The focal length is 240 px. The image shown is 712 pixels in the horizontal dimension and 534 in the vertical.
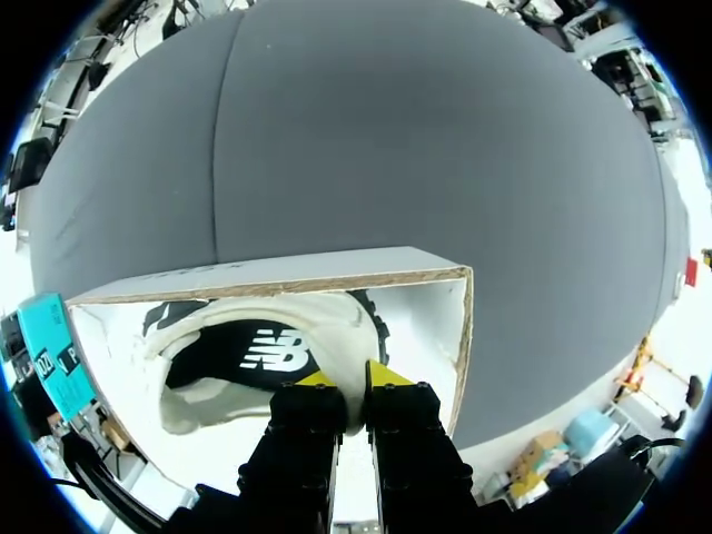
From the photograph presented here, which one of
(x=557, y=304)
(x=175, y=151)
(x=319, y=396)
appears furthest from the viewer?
(x=557, y=304)

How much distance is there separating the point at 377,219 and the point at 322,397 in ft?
0.483

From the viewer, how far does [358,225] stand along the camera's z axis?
192 millimetres

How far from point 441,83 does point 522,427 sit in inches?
19.96

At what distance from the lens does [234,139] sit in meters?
0.172

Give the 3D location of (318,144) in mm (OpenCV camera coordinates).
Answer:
(-32, -110, 177)

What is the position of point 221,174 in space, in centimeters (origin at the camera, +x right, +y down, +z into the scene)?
(-12.5, -9.2, 17.8)

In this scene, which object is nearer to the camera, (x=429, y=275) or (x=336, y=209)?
(x=429, y=275)

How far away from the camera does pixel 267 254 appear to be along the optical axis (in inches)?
7.56

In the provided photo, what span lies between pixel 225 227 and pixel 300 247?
2.99 inches

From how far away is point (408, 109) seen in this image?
0.172 m

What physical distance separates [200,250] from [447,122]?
0.264 metres

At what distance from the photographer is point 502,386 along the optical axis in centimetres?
23.4

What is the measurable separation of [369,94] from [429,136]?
6.8cm

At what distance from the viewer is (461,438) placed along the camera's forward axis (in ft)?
0.826

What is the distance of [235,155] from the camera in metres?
0.175

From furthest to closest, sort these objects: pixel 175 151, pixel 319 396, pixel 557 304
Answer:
pixel 557 304
pixel 175 151
pixel 319 396

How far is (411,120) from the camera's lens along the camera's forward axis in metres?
0.175

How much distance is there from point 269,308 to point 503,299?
22.0 centimetres

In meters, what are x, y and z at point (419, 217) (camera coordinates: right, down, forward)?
(0.054, -0.047, 0.192)

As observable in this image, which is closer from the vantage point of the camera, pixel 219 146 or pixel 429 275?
pixel 429 275

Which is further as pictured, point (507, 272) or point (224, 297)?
point (507, 272)

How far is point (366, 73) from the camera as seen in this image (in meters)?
0.163
